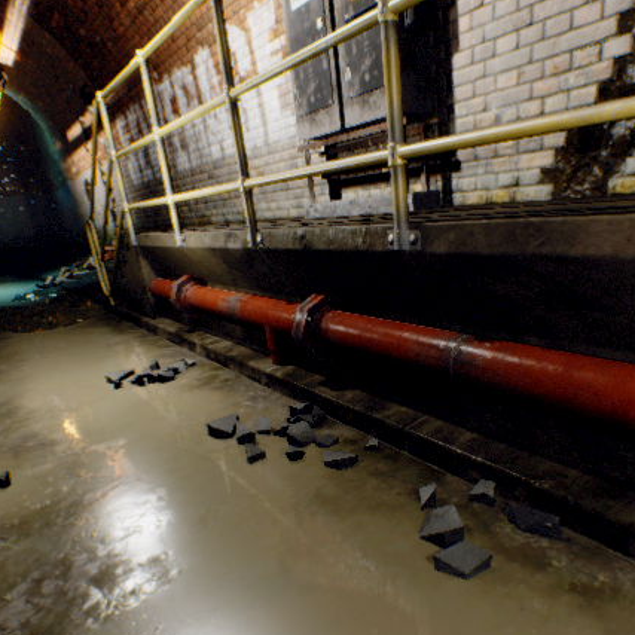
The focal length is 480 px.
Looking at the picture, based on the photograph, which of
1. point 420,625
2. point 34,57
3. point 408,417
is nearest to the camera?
point 420,625

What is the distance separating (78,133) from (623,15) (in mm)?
11489

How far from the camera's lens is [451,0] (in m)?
3.07

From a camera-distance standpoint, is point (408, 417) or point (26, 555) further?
point (408, 417)

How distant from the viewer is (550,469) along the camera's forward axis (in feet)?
5.20

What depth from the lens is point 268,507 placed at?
1814 millimetres

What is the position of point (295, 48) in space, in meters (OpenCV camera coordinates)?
(-0.15, -2.08, 3.95)

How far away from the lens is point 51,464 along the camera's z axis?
2.43 m

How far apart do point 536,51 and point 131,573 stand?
317 cm

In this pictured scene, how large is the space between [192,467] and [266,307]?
1.19 meters

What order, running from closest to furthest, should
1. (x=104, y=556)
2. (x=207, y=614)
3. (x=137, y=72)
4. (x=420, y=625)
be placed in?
(x=420, y=625) → (x=207, y=614) → (x=104, y=556) → (x=137, y=72)

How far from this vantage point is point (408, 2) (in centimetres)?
164

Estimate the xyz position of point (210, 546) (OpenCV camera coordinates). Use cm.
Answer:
(-37, 81, 164)

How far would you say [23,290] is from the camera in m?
10.6

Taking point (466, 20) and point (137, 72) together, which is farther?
point (137, 72)

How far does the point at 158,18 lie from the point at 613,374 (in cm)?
675

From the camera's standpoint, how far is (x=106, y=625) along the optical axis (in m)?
1.36

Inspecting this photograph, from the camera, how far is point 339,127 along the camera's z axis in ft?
12.2

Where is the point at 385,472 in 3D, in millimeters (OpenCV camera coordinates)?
(295, 661, 1944)

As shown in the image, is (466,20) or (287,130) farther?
(287,130)

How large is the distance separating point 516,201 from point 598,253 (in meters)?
1.81

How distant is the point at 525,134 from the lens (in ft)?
4.54

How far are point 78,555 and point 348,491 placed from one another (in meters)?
1.00
